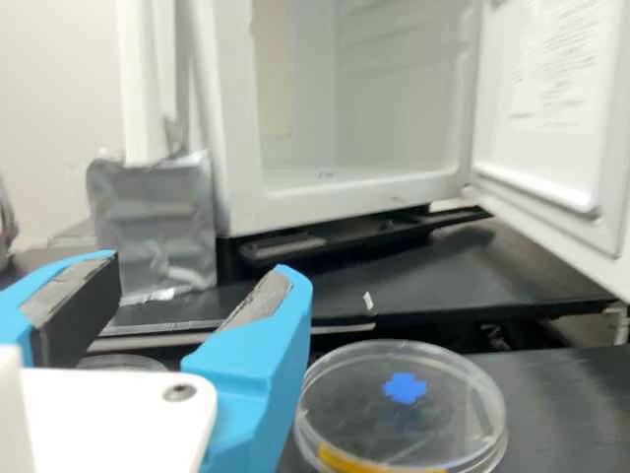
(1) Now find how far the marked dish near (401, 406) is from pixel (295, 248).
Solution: 216 mm.
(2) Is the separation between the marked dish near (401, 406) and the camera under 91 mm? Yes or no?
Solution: No.
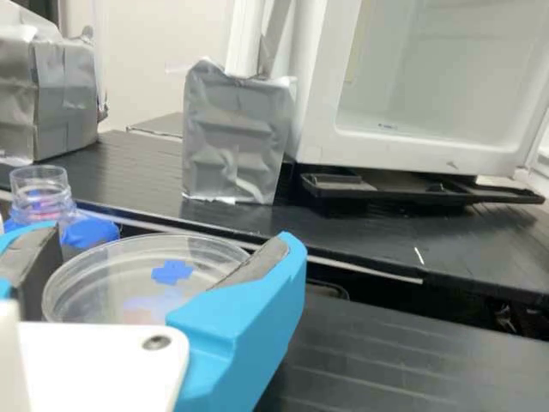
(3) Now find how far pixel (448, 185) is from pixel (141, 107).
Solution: 785 mm.
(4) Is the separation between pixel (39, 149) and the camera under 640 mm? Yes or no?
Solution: Yes.
